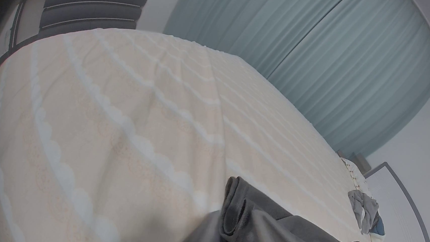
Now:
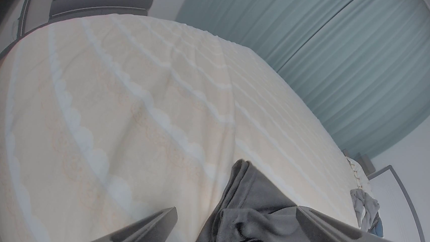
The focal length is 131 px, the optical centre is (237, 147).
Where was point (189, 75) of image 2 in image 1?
[174, 92]
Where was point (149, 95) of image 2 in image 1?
[130, 122]
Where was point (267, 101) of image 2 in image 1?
[258, 111]
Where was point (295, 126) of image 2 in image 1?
[288, 135]
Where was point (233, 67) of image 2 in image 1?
[222, 78]
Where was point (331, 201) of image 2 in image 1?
[330, 208]
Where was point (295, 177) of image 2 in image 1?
[291, 191]
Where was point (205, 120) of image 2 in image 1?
[191, 143]
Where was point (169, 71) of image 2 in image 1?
[152, 90]
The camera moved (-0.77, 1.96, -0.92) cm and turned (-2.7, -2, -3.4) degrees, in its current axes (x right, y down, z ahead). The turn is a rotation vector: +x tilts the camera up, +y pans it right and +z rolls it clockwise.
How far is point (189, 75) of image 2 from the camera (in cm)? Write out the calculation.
Match in image 1: (174, 92)
Lens distortion: too large to triangulate
Depth: about 19.7 cm
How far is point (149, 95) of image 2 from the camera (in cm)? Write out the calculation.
Match in image 1: (130, 122)
Lens distortion: too large to triangulate
Depth: about 12.8 cm
